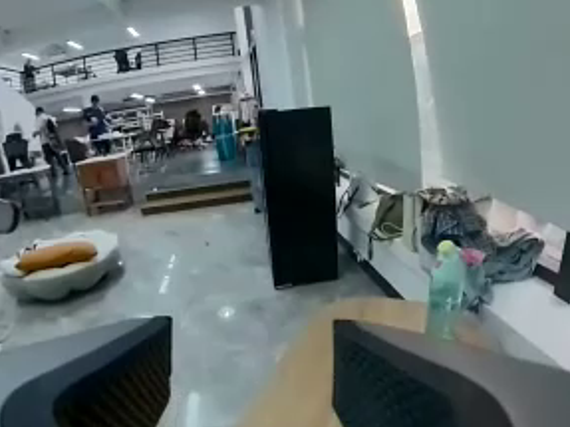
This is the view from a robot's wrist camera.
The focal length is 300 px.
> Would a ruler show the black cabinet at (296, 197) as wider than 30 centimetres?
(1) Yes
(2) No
1
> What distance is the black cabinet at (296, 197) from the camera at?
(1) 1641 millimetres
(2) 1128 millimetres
1
